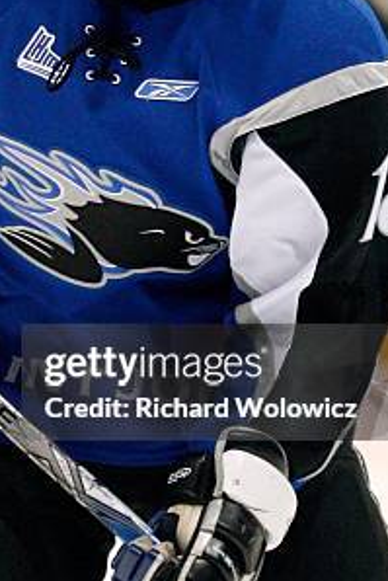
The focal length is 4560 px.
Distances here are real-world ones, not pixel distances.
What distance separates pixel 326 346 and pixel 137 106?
0.28 meters

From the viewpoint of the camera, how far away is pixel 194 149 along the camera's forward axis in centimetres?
424

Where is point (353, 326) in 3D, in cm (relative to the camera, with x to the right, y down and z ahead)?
(15, 3, 422)

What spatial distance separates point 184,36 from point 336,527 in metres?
0.49

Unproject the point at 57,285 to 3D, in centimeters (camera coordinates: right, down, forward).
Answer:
(-13, 0, 439)

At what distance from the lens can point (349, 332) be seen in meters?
4.22

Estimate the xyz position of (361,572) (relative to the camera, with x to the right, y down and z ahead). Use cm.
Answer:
(16, 26, 426)

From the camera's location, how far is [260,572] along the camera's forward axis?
4.27 meters

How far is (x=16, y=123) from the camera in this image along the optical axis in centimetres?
432

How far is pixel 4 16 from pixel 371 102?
14.9 inches

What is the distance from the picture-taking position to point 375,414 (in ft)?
15.6

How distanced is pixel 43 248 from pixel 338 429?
1.15ft

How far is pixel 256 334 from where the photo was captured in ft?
13.7

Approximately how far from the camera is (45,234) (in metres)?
4.38

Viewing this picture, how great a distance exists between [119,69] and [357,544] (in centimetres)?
50

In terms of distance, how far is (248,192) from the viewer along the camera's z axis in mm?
4184

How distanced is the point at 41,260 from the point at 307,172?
35 centimetres

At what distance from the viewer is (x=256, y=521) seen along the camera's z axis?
405 cm
